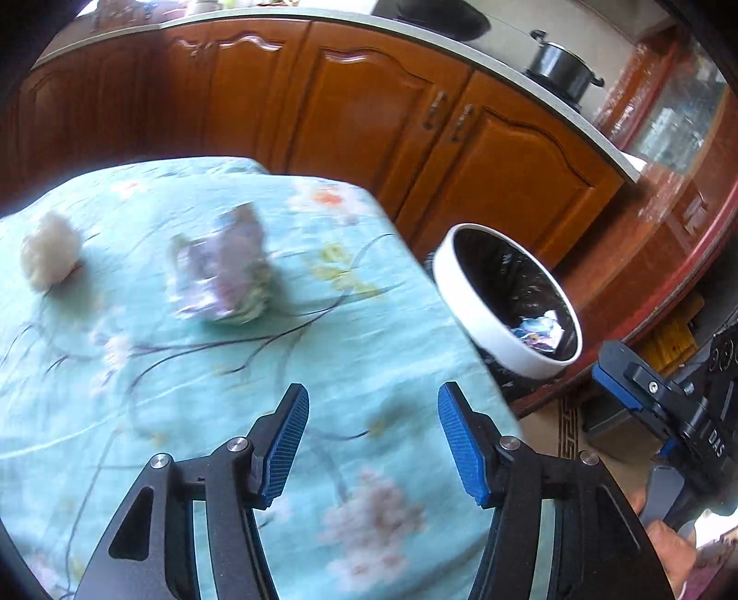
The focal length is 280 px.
Operator: need distance the point at (434, 500) to the point at (235, 399)
In centimetres, please.
Robot: 11.9 cm
Operator: Which has the larger distance to the camera, the point at (544, 428) or the point at (434, 500)?
Robot: the point at (544, 428)
Operator: From this vantage point, how far off is the point at (506, 93)? In centimetres, please.
Robot: 42.5 cm
